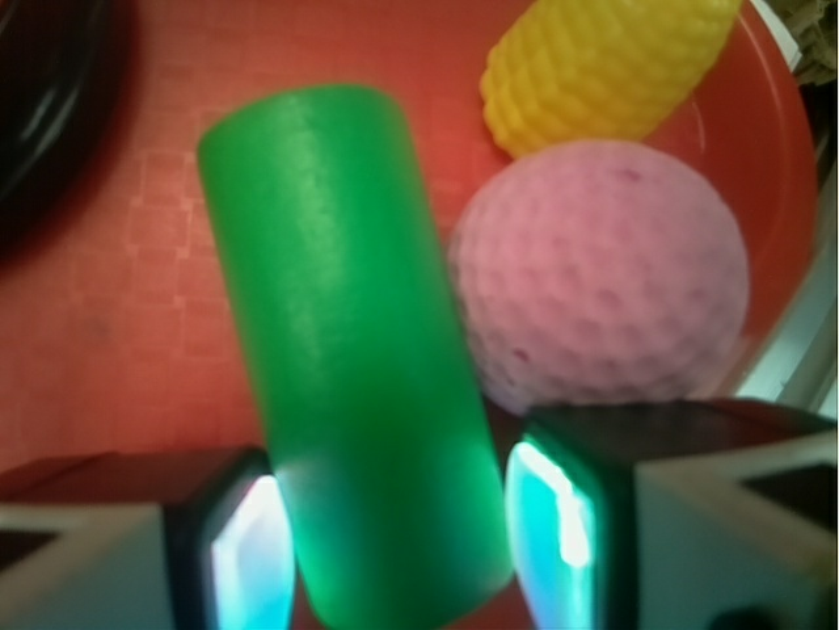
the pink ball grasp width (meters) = 0.036
